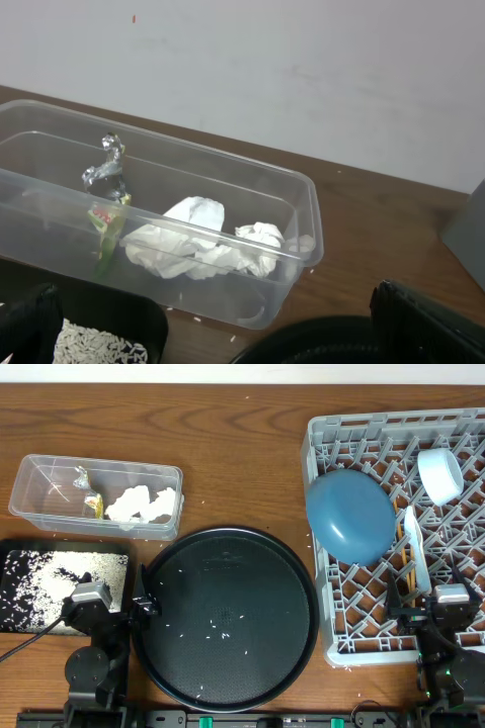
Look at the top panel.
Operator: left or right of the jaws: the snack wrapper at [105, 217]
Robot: Left.
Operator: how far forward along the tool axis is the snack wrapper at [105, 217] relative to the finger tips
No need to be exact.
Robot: Looks like 0.13 m.
